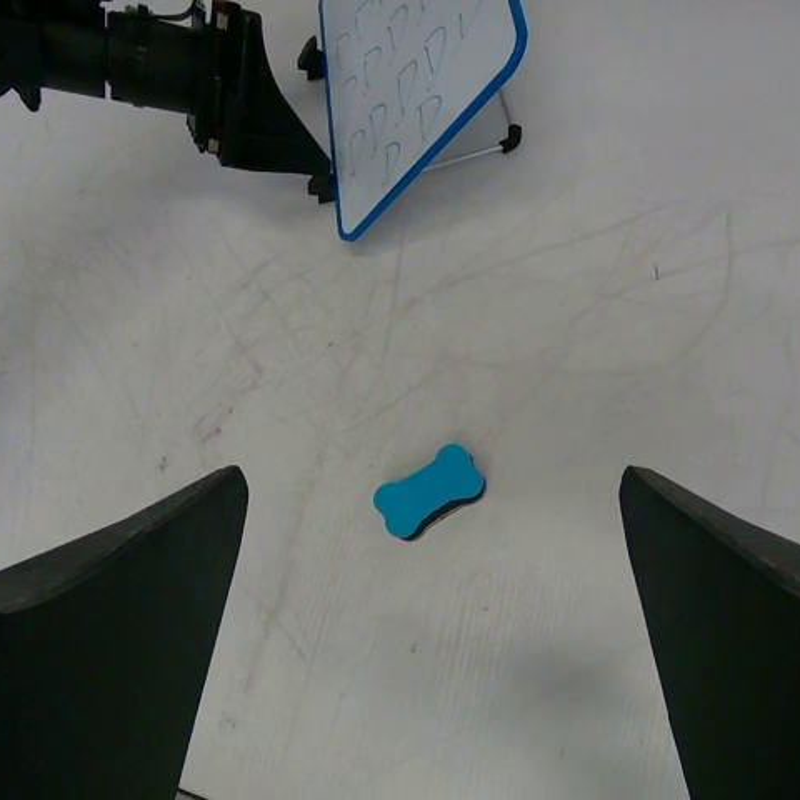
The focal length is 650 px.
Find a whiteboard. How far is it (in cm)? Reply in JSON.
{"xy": [414, 65], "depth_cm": 45.9}
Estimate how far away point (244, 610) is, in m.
0.45
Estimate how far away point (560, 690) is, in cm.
39.2
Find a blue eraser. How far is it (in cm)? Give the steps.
Position in the image: (410, 504)
Edge pixels: (385, 521), (474, 465)
Span in pixels = sqrt((474 - 385)**2 + (521 - 465)**2) = 105 px
Physical span ~ 7.0 cm
Distance from the camera = focal length * physical span / span in pixels = 650 * 7.0 / 105 = 43.3 cm
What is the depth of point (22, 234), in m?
0.63
